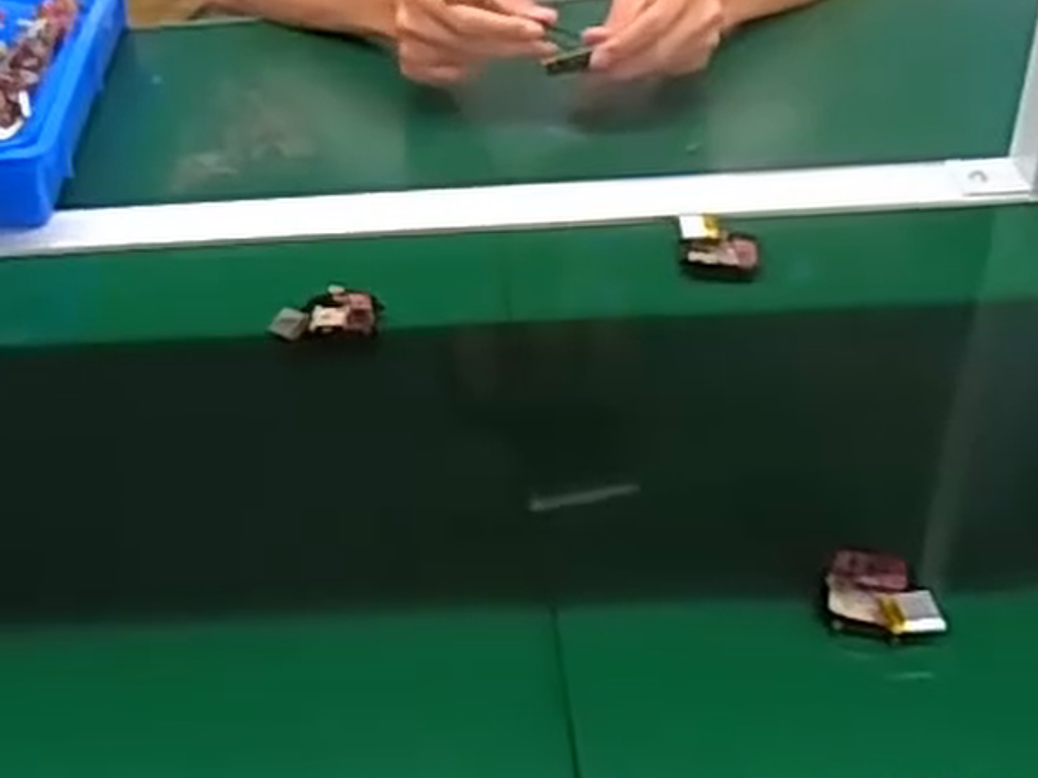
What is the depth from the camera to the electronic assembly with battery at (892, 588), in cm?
59.7
